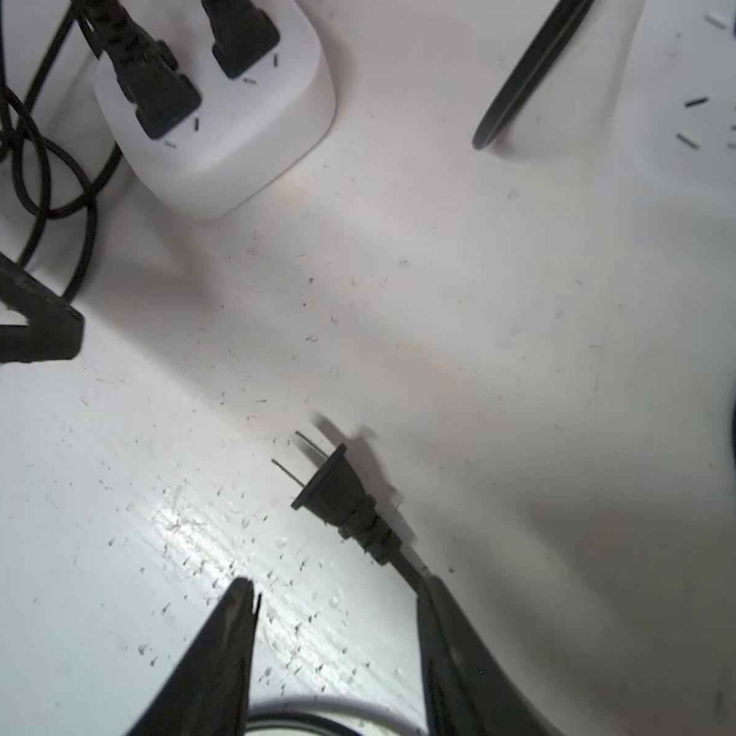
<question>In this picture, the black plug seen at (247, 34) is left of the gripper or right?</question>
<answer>From what I can see, left.</answer>
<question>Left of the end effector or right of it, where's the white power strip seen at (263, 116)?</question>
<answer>left</answer>
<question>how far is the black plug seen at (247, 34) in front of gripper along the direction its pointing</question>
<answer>Still 14.0 centimetres.</answer>
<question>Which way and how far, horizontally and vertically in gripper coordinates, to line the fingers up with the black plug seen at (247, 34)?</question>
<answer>The sideways and vertical offset from the gripper's axis to the black plug seen at (247, 34) is 3.7 centimetres left and 12.4 centimetres up.</answer>
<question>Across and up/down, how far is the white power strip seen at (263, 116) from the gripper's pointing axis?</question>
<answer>Move the gripper 3.2 centimetres left and 9.7 centimetres up.</answer>
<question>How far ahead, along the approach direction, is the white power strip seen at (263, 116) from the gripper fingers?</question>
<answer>13.1 centimetres in the pointing direction.</answer>
